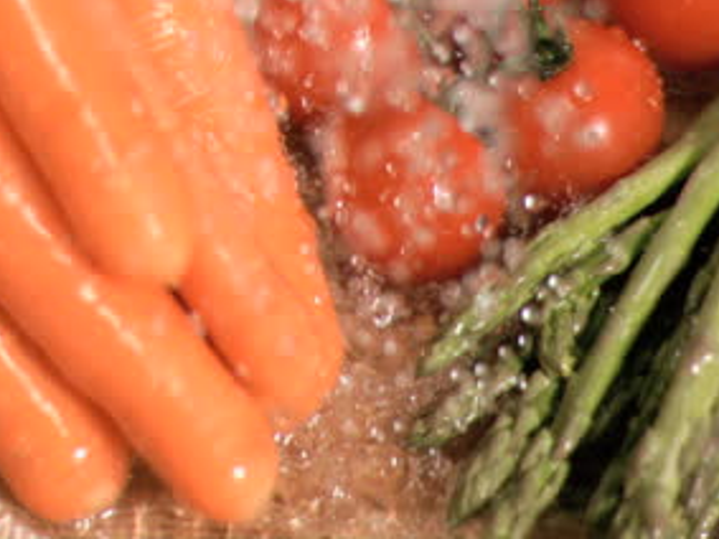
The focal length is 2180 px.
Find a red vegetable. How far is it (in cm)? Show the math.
Pixel: (412, 191)
Endpoints: (334, 125), (481, 250)
Apparent size = sqrt((481 - 334)^2 + (250 - 125)^2) = 193 px
Real size: about 4.1 cm
Depth = focal length * real size / apparent size = 2180 * 4.1 / 193 = 46.3 cm
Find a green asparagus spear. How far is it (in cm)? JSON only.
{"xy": [702, 204], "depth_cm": 45.6}
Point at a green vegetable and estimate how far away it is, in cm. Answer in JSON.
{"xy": [577, 237], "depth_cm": 45.8}
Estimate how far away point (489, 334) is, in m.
0.458
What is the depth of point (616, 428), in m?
0.445
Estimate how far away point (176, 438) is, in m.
0.434
